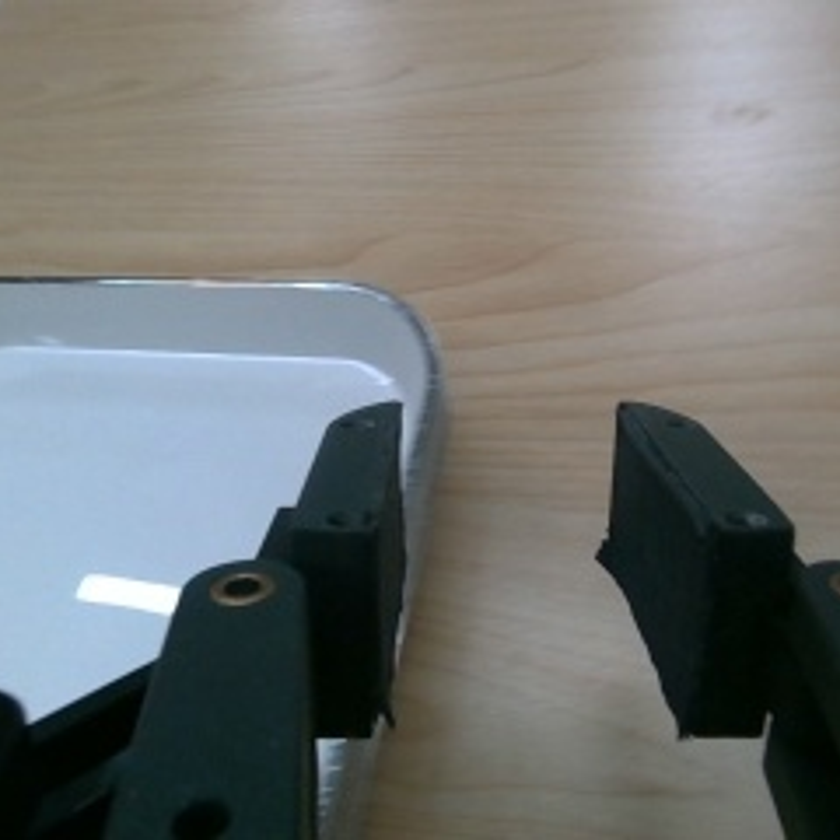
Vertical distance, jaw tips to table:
1.9in
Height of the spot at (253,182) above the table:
0.0in
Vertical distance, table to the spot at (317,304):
1.0in
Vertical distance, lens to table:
5.6in
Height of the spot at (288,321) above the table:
0.8in
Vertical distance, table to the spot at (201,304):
0.9in
